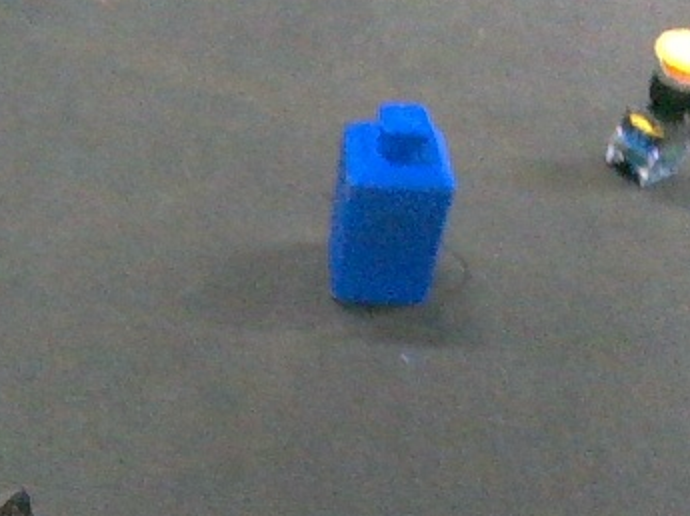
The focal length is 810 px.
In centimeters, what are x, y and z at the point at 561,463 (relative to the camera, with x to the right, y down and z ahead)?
(9.0, 8.6, 33.6)

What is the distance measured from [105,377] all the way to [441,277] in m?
0.174

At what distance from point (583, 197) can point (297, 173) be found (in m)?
0.165

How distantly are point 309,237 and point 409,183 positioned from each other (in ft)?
0.323

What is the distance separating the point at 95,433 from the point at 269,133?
0.795 ft

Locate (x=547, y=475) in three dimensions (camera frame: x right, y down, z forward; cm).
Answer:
(8.3, 9.0, 33.0)

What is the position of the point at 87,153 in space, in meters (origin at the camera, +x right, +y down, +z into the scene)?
(-0.150, -0.060, 0.473)

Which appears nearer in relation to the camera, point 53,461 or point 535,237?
point 53,461

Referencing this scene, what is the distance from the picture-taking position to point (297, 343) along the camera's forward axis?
0.372 meters

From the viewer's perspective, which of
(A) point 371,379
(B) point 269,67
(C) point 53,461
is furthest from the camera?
(B) point 269,67

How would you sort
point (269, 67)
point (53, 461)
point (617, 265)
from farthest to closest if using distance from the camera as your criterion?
point (269, 67) > point (617, 265) > point (53, 461)

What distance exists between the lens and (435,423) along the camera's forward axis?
1.131ft

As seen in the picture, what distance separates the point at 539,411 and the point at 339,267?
110 mm

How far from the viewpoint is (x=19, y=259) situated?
0.397 m

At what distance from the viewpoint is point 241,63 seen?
0.572m

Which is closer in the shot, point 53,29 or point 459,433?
point 459,433

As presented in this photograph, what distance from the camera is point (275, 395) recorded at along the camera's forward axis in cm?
34.7

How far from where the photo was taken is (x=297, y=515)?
30.5 cm

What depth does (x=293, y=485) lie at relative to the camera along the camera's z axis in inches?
12.38

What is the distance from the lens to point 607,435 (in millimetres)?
349

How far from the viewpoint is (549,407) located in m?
0.358

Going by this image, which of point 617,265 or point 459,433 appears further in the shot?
point 617,265

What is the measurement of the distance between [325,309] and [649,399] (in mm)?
153
